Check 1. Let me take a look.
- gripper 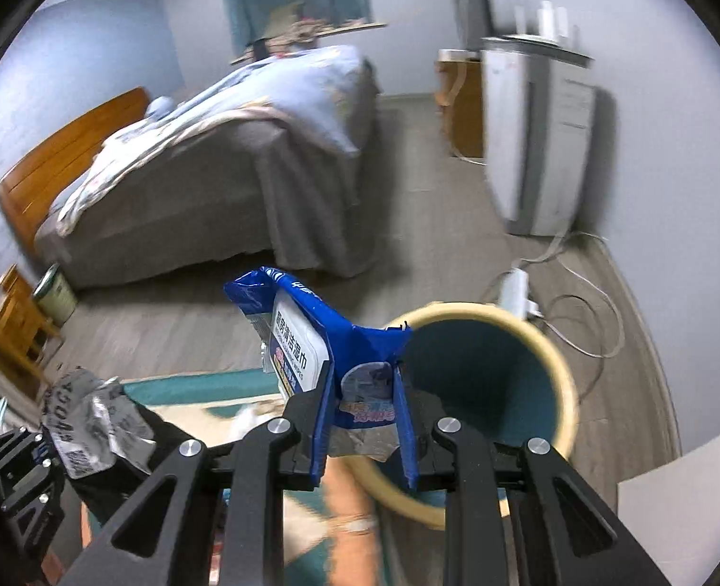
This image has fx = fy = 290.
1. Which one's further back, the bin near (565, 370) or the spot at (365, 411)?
The bin near (565, 370)
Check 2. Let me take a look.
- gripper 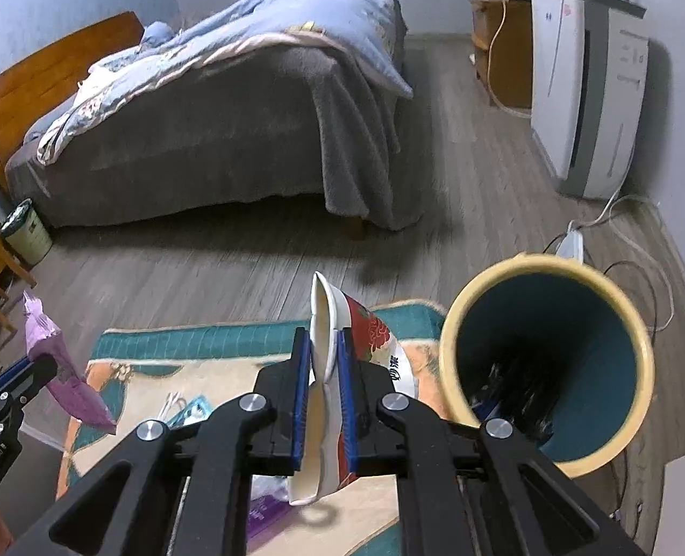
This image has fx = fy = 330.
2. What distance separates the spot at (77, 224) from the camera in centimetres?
112.9 cm
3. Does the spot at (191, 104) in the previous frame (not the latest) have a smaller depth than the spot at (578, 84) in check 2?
No
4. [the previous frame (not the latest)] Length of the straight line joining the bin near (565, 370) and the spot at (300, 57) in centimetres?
187.7 cm
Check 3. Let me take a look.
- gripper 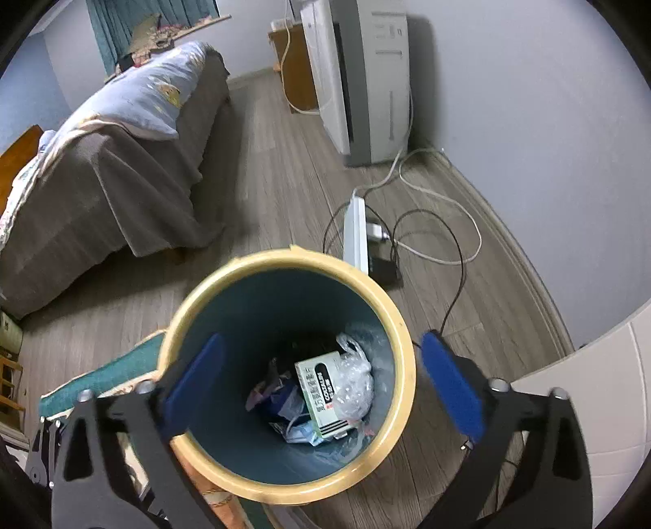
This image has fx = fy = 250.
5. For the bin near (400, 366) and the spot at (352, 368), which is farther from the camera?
The spot at (352, 368)
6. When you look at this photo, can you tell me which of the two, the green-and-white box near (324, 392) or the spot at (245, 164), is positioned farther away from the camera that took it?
The spot at (245, 164)
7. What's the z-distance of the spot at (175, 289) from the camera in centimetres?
60.8 cm
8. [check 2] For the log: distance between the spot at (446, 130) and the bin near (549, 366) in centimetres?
96.4 cm
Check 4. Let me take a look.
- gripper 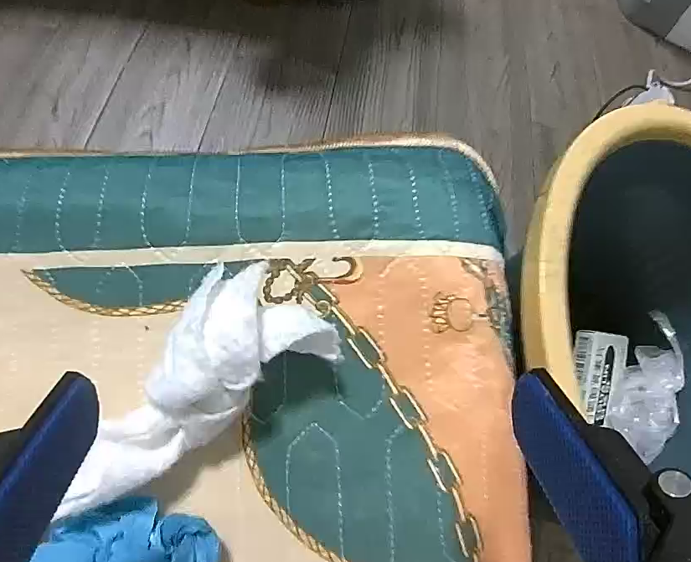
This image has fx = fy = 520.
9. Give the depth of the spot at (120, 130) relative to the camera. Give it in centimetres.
47.7 cm
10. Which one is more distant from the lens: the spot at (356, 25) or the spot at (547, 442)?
The spot at (356, 25)
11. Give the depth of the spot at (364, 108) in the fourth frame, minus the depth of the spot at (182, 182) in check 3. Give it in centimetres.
-10.5 cm
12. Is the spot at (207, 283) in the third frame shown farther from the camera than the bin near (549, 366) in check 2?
No
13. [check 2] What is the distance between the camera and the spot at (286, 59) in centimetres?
52.3 cm
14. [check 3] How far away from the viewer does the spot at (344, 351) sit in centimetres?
37.4 cm
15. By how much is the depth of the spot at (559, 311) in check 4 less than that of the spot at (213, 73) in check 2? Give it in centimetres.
38.3 cm
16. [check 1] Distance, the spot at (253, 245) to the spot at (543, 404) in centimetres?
69.5 cm
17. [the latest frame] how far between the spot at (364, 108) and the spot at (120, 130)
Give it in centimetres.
26.0 cm
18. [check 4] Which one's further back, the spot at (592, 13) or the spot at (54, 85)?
The spot at (592, 13)
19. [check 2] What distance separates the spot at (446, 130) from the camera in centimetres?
111.0 cm
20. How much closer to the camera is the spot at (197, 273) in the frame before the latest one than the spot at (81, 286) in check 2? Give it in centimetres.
29.1 cm
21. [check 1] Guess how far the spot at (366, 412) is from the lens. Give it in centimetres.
11.9 cm
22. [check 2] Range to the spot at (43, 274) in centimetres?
104.8 cm
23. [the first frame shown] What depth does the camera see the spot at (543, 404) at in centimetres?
28.2 cm
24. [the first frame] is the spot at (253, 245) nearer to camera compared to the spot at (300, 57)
Yes
